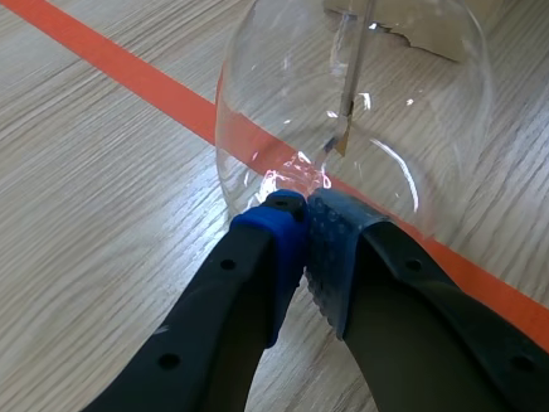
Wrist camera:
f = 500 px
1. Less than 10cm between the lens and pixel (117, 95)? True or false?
false
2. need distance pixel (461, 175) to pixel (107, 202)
about 15.6cm
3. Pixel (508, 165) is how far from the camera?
about 22.5cm
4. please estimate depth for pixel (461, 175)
about 22.2cm
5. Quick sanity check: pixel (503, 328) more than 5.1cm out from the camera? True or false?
true
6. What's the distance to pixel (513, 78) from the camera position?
about 25.8cm
